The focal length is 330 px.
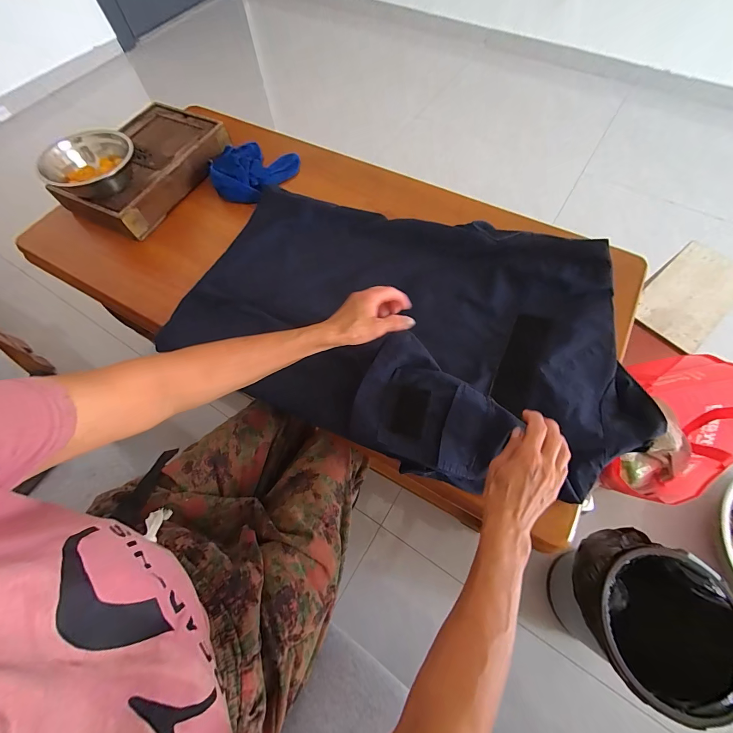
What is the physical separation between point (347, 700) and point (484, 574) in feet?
0.95

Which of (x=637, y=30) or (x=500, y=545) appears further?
(x=637, y=30)

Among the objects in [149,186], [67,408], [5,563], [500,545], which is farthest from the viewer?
[149,186]

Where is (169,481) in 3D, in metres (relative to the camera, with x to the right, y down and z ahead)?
(-0.291, 0.169, 0.488)

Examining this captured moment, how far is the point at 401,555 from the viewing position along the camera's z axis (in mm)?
1049

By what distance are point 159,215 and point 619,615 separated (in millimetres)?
1323

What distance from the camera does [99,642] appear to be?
0.21 meters

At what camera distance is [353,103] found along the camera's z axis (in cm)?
183.2

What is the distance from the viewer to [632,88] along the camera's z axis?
4.607ft

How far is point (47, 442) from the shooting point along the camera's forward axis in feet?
0.75

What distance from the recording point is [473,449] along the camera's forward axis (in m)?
0.45

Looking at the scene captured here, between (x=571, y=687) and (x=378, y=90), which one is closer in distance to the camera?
(x=571, y=687)

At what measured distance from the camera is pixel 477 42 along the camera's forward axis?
1587 mm

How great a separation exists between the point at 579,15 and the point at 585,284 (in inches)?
70.13

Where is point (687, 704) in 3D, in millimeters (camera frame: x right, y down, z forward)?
(494, 519, 507)

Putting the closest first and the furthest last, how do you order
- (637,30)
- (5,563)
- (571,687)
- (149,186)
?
(5,563) → (149,186) → (571,687) → (637,30)

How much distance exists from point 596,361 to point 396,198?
0.51 metres

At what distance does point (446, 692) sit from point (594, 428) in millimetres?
366

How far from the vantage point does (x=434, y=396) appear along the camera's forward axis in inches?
18.29

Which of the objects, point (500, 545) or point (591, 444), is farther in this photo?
point (591, 444)

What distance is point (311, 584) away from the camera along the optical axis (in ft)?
1.38

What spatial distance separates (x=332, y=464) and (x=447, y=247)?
1.420 ft

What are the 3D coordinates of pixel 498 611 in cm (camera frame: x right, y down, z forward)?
(11.4, 21.1, 28.4)
